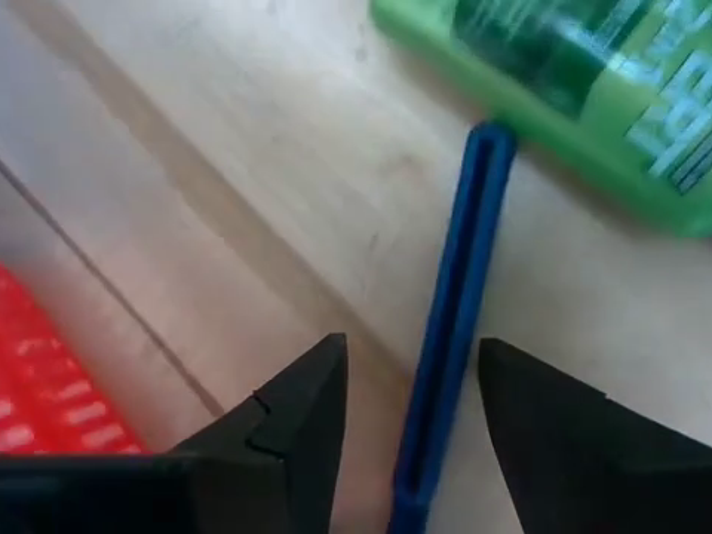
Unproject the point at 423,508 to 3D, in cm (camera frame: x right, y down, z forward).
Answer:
(1.6, 5.7, 11.1)

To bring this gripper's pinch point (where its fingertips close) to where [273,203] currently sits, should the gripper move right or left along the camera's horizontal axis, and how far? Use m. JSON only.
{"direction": "left", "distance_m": 0.033}

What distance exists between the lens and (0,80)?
122 mm

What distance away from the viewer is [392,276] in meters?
0.111

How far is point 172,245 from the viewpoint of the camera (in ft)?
0.391

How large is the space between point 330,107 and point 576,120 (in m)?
0.052

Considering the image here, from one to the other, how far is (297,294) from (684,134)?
83 mm

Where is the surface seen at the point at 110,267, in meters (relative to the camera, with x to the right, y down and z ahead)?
(-0.062, 0.000, 0.123)

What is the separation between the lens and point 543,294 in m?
0.106

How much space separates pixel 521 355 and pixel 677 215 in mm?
38

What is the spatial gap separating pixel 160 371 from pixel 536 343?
9.3 cm

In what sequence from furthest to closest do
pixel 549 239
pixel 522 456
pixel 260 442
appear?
pixel 549 239, pixel 522 456, pixel 260 442

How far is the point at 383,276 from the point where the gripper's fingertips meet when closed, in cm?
2.0

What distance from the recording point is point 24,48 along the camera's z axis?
0.120 meters

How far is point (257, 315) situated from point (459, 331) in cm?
4.8

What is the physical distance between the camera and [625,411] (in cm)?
6.8

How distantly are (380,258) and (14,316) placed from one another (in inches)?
3.33

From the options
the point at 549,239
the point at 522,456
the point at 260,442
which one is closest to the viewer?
the point at 260,442

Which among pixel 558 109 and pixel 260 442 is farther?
pixel 558 109

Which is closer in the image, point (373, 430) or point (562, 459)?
point (562, 459)

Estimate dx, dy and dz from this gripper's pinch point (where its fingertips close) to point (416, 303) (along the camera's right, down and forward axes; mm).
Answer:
(1, -12, 2)

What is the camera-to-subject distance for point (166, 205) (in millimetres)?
118

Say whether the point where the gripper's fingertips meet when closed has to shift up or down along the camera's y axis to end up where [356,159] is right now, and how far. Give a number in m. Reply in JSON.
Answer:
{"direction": "up", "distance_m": 0.045}

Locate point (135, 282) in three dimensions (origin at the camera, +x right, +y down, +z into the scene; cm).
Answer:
(-5.5, 0.4, 12.2)

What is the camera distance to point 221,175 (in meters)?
0.115

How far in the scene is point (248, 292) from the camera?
117 millimetres

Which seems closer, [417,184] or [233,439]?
[233,439]
